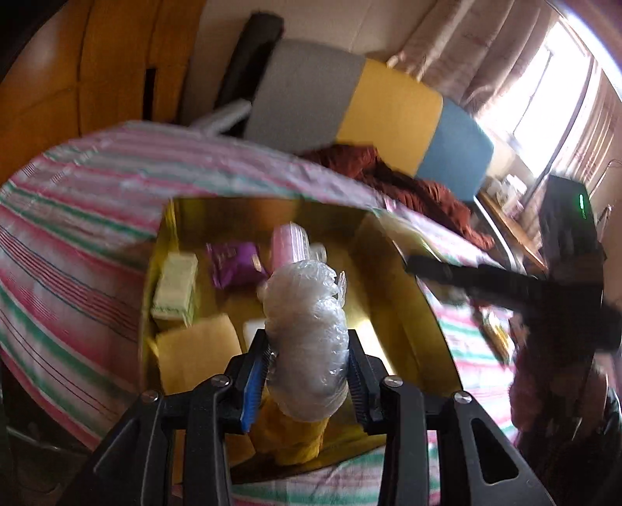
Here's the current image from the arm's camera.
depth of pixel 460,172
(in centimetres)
89.4
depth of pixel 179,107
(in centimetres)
97.6
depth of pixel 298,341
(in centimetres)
10.2
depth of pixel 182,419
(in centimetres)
6.1
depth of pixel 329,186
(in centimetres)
44.9
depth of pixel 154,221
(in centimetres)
27.5
